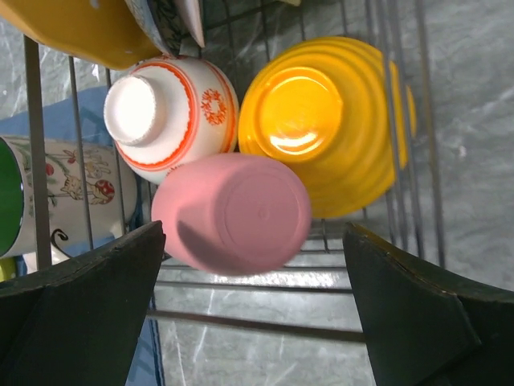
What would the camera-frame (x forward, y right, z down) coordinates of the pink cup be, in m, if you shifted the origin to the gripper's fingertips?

-0.013, -0.008, -0.010

